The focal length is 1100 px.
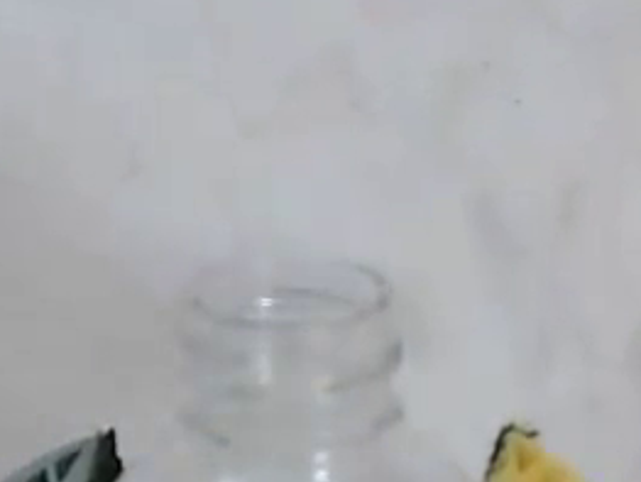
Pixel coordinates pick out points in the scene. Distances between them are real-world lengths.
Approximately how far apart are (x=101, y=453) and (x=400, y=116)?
66mm

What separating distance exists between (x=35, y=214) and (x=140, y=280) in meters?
0.019

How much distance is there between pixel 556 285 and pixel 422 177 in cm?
2.4

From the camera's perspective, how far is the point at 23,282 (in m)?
0.161

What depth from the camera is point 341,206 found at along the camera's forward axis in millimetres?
158

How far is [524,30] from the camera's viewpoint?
0.156 meters

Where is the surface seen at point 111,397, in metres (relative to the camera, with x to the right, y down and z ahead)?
(-0.031, 0.023, 0.160)

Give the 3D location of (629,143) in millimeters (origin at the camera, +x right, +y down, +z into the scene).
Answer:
(42, -13, 155)

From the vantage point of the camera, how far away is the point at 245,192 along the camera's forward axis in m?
0.159

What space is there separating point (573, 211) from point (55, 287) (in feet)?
0.246

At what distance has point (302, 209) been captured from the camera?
0.158m

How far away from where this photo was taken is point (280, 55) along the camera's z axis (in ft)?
0.519

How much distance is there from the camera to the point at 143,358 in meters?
0.160

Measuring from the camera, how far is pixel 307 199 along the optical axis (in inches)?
6.22

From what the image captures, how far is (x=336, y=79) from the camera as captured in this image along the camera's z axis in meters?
0.158

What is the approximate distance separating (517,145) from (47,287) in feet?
0.231

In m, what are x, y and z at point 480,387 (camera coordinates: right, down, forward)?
(0.022, 0.021, 0.156)

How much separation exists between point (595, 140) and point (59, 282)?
0.258 feet
